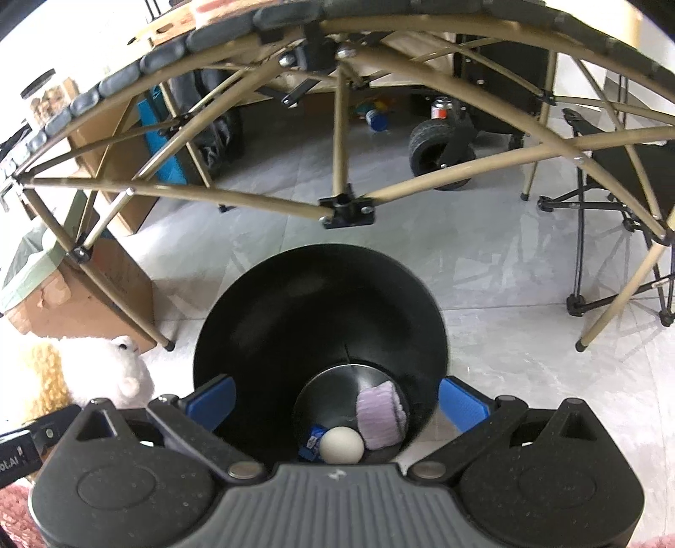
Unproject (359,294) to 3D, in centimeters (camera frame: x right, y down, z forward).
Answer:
(2.2, -1.1, 34.6)

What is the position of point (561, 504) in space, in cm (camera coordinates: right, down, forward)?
(4.1, 3.7, 3.8)

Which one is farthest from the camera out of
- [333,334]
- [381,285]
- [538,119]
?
[538,119]

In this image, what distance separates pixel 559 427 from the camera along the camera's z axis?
63 millimetres

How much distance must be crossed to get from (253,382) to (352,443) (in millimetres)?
157

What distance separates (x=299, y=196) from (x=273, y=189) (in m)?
0.097

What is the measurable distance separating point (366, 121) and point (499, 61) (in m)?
0.600

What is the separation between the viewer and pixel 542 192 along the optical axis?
0.697 meters

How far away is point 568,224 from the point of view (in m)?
0.627

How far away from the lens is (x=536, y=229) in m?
0.631

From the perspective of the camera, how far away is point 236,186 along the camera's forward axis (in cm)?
88.3

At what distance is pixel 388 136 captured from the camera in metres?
0.921

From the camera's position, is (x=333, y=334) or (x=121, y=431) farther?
(x=333, y=334)

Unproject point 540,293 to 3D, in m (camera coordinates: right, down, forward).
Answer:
(0.406, -0.020, 0.541)

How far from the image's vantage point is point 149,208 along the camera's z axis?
0.904 meters

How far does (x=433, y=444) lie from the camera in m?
0.431

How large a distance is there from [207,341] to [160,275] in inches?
22.80

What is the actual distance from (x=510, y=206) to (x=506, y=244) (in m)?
0.141

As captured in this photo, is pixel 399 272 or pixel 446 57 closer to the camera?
pixel 399 272

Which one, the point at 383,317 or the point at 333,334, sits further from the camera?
the point at 333,334

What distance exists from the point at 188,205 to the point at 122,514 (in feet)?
3.322

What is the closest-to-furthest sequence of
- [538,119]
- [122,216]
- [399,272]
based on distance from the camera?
1. [399,272]
2. [538,119]
3. [122,216]

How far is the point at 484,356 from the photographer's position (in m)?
0.495
